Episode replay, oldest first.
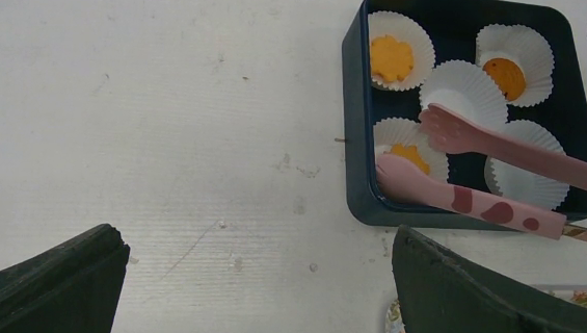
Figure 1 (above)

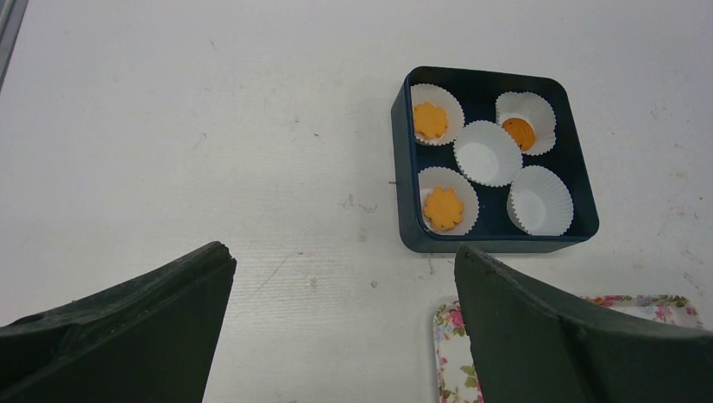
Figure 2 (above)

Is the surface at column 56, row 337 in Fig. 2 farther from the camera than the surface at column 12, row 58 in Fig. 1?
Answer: No
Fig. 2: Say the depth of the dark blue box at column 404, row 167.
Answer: 374 mm
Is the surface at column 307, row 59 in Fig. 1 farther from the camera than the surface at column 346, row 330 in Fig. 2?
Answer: Yes
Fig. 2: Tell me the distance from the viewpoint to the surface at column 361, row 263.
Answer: 364 mm
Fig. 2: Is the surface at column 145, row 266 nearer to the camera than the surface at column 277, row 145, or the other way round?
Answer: The surface at column 145, row 266
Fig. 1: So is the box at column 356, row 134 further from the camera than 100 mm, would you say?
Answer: Yes
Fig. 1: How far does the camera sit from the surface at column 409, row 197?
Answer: 308 mm
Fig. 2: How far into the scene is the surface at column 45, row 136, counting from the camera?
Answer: 353 mm
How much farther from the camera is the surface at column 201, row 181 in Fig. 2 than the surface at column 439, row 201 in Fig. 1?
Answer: 68 mm
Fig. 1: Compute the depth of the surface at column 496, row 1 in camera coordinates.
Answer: 392 mm
